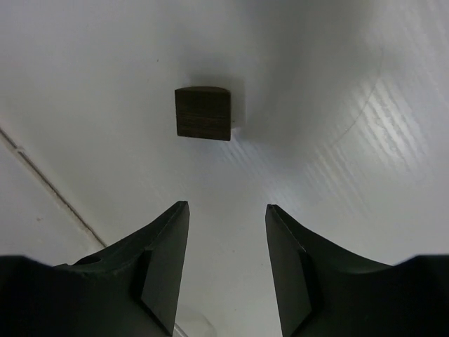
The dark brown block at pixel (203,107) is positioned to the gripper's left.
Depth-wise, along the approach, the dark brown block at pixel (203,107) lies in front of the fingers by 5.3 cm.
